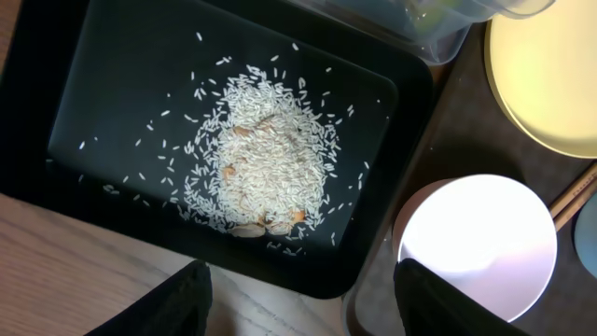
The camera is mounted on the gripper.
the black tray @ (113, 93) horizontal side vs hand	Left
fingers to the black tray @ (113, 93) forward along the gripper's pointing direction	16.6 cm
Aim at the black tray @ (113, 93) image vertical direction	Up
